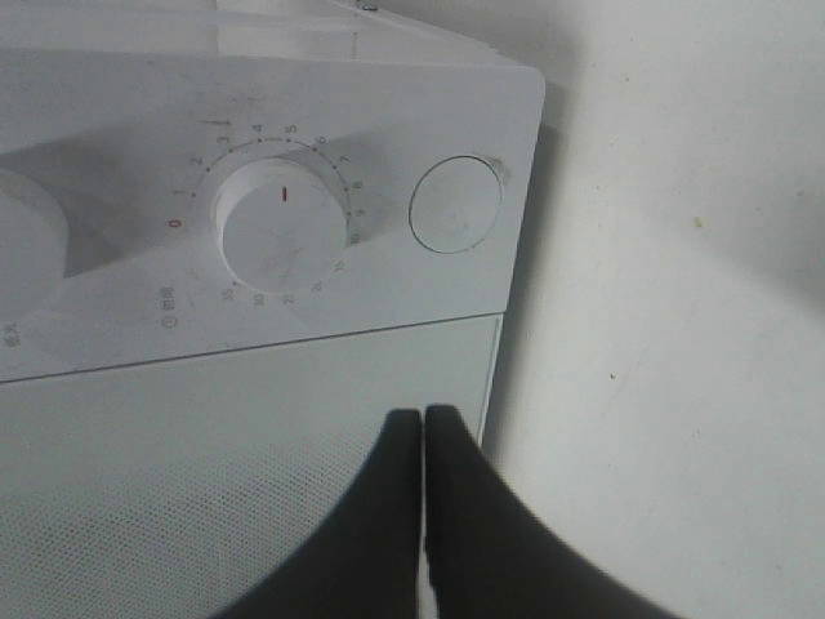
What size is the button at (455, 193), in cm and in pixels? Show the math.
True size ~ 3.4 cm
Edge pixels: (455, 156), (455, 252)
Size in the image = 252 - 156 = 96 px
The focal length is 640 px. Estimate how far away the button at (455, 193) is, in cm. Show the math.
Depth = focal length * true size / size in the image = 640 * 3.4 / 96 = 22.7 cm
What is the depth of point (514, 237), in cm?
23.8
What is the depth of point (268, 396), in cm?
23.0
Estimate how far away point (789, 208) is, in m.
0.158
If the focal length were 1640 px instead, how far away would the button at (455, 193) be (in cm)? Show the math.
Depth = focal length * true size / size in the image = 1640 * 3.4 / 96 = 58.1 cm
